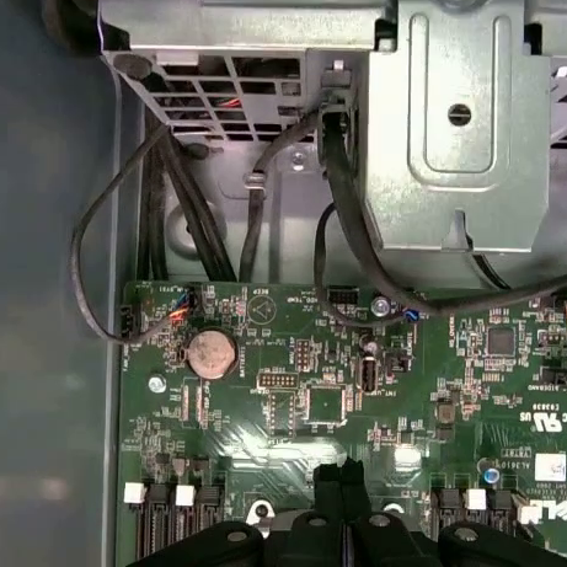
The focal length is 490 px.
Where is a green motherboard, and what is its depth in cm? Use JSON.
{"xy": [315, 401], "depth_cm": 20.7}
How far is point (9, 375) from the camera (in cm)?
13.5
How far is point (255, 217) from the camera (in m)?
0.223
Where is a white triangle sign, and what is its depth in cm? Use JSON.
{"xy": [262, 306], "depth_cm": 20.9}
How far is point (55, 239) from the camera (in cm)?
15.9
